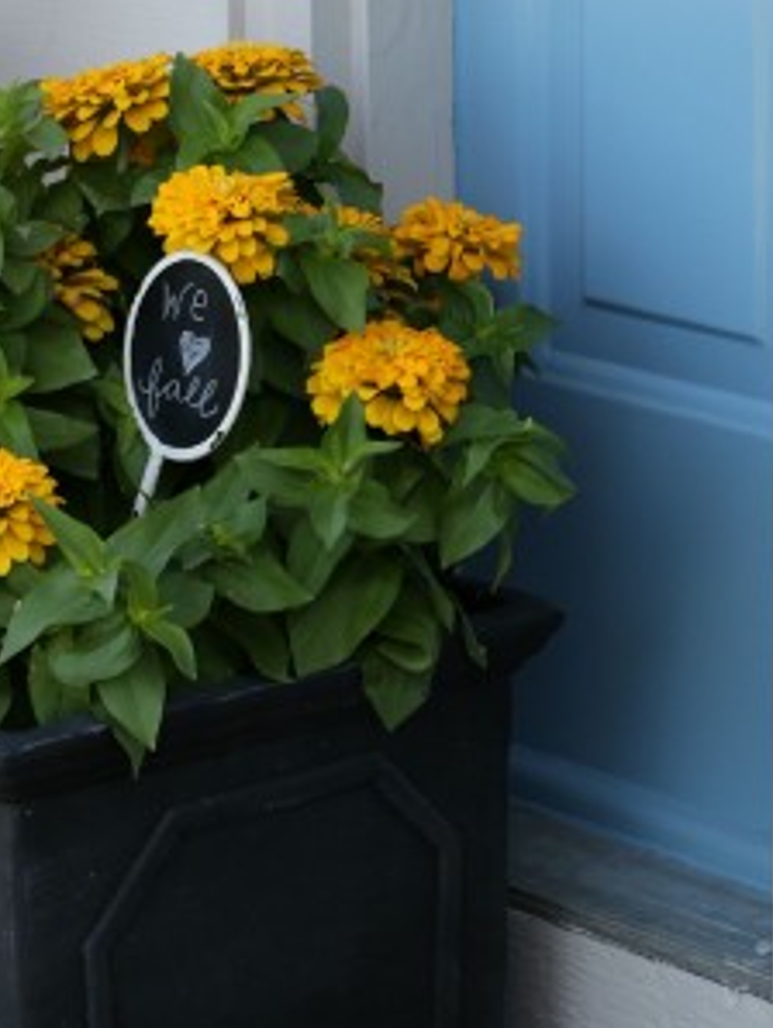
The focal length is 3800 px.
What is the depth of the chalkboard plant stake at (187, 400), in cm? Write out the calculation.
Endpoints: (154, 264), (154, 497)
True span ≈ 17.4 cm
Apparent span = 497 - 264 = 233 px
Depth = focal length × true span / apparent span = 3800 × 17.4 / 233 = 283.8 cm
